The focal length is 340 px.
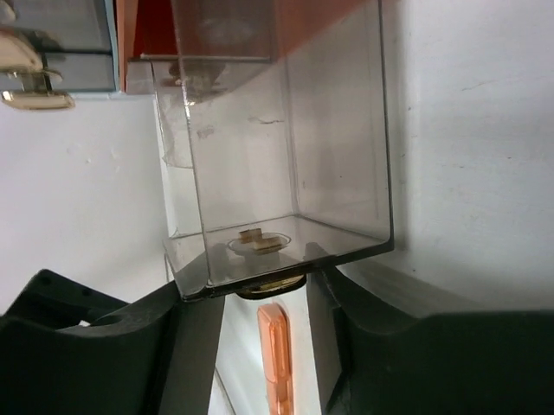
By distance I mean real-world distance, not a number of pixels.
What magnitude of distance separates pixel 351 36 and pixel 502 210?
73 millimetres

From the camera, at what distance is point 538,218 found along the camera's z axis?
72mm

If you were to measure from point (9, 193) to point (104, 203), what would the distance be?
205mm

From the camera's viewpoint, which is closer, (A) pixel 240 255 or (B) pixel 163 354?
(B) pixel 163 354

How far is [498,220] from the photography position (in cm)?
8.1

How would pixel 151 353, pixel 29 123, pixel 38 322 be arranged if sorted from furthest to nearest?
pixel 29 123
pixel 38 322
pixel 151 353

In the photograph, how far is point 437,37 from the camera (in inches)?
3.46

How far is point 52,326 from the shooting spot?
0.887 ft

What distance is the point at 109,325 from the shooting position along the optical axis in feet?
0.224

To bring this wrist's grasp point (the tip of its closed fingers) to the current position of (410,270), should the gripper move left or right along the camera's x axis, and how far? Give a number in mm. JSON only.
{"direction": "right", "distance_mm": 48}

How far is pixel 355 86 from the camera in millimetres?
117

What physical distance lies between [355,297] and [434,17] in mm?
76

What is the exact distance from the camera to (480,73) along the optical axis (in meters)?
0.079

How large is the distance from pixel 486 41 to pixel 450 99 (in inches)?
0.58

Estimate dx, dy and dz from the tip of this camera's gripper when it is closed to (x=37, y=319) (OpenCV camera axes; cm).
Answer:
(-18.4, 6.7, 11.6)

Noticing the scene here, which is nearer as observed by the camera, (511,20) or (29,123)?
(511,20)

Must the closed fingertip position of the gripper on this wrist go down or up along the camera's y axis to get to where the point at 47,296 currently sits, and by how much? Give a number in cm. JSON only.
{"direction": "down", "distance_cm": 4.8}

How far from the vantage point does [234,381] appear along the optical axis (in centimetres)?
38.6

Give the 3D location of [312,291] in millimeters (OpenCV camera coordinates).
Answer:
(11, 26, 110)

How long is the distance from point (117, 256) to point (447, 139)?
994mm

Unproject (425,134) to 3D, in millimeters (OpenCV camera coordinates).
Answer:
(41, -21, 96)

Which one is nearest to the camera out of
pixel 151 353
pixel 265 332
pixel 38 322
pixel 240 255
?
pixel 151 353

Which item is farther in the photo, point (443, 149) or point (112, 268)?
point (112, 268)

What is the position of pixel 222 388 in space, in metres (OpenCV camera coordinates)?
(-0.074, 0.237, 0.450)

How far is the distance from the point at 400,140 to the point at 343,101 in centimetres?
2.8

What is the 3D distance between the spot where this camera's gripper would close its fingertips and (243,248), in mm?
42

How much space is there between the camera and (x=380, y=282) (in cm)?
12.4
